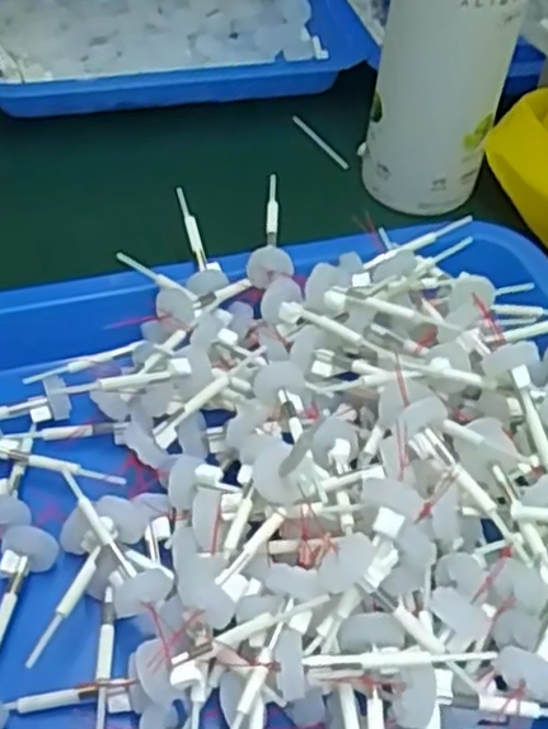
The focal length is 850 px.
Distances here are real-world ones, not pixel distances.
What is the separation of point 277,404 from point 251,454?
0.035 metres

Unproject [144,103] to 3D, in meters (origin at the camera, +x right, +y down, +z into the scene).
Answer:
(-0.083, -0.167, 0.549)

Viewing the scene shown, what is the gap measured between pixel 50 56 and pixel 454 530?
0.429 meters

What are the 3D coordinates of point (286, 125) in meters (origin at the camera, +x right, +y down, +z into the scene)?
(0.008, -0.155, 0.558)

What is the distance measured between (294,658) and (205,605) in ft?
0.117

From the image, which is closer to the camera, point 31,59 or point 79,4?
point 31,59

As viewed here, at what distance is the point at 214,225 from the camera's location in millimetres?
553

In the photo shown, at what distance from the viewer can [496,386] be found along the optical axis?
0.336m

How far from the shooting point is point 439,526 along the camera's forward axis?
0.306m

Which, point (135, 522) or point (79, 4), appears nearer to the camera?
point (135, 522)

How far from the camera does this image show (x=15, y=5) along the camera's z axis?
0.609m

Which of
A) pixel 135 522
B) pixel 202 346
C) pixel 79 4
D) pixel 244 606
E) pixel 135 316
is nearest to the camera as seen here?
pixel 244 606

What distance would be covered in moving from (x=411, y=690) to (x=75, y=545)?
140 millimetres

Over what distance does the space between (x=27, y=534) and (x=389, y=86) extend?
1.014ft

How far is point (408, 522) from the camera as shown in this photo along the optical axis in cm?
28.3

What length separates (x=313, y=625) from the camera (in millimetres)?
278

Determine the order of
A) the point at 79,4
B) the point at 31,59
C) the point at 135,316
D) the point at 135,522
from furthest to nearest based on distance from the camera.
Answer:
the point at 79,4
the point at 31,59
the point at 135,316
the point at 135,522

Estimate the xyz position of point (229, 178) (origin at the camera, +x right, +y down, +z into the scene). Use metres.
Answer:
(-0.028, -0.117, 0.540)

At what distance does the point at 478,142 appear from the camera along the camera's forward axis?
1.577 feet

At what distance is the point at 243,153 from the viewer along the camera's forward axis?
539 millimetres

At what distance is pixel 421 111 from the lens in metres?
0.460

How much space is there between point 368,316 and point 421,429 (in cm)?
7.9

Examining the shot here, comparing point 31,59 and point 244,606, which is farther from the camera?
point 31,59
